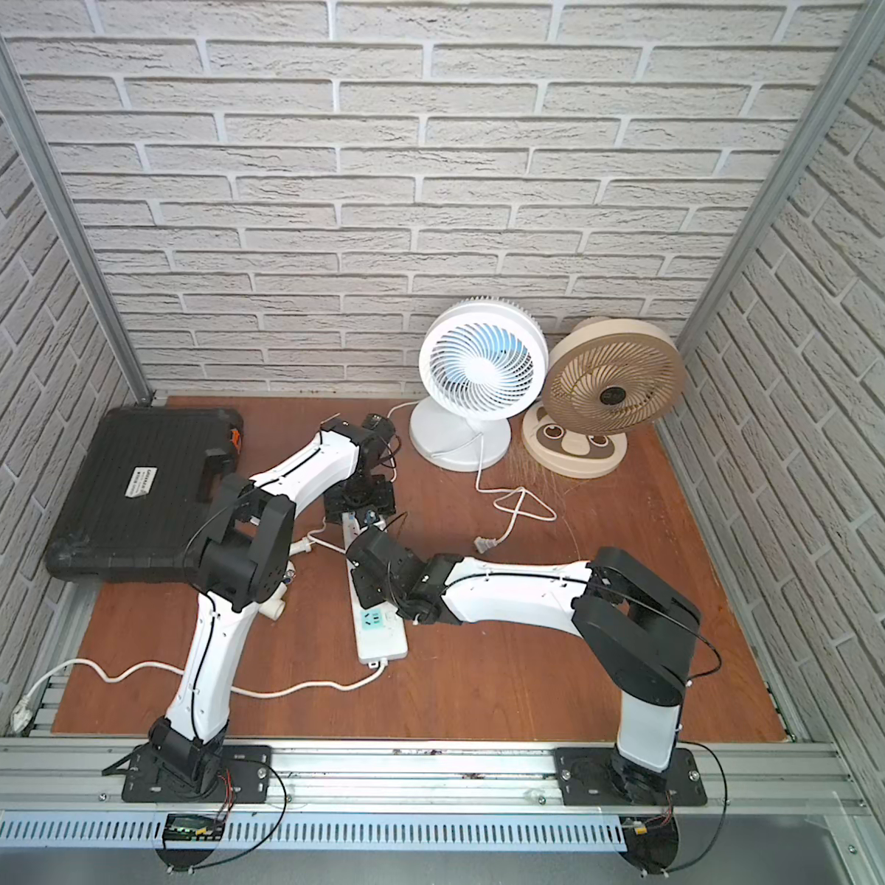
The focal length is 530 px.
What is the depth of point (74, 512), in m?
0.945
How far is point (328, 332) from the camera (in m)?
1.138
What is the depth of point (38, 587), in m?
0.893
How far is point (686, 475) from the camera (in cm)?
115.7
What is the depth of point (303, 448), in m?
0.706
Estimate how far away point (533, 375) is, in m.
0.900
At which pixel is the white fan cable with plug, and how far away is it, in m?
(516, 502), 0.928 m
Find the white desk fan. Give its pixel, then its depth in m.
(481, 362), 0.905 m
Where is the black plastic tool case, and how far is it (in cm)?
(148, 484), 98.1 cm
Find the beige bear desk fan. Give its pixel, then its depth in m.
(606, 379), 0.919 m
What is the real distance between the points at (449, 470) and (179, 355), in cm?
64.3
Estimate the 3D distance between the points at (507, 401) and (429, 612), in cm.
44.7
